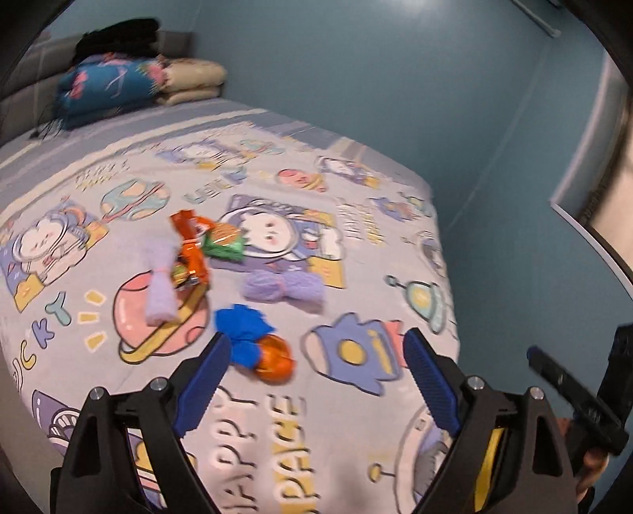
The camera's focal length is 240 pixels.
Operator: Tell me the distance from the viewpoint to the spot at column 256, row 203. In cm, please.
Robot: 54.7
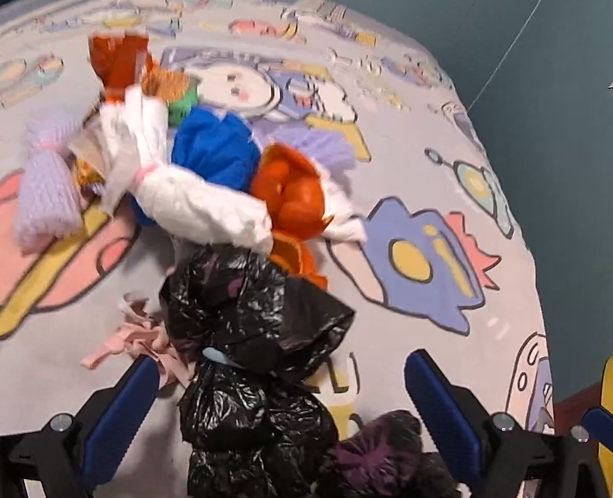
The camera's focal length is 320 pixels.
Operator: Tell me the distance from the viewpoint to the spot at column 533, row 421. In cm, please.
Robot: 20.0
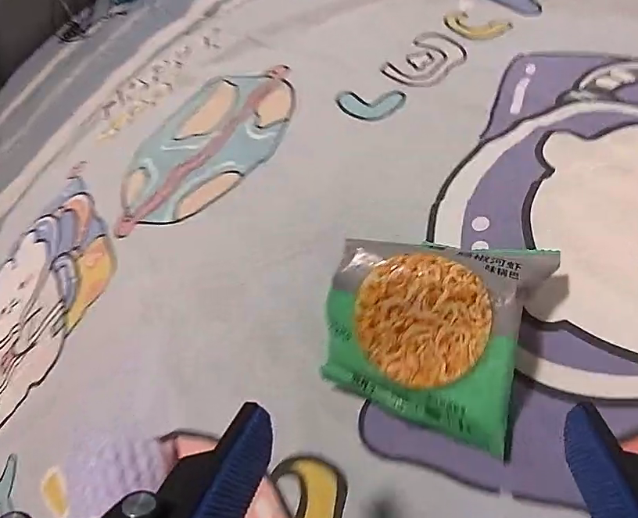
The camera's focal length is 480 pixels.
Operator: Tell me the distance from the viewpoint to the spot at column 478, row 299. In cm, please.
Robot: 15.1
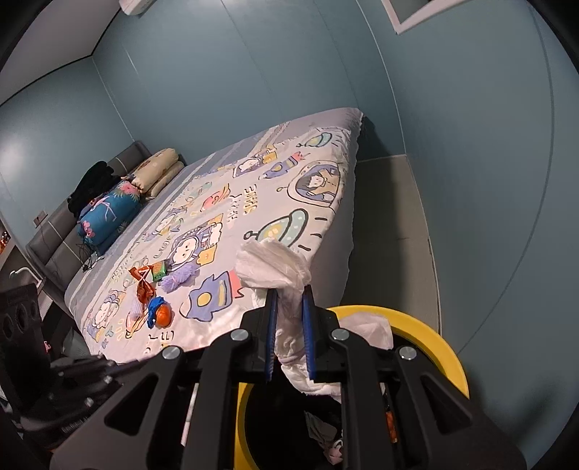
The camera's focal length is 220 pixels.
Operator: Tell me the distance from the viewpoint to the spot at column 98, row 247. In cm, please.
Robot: 129.4
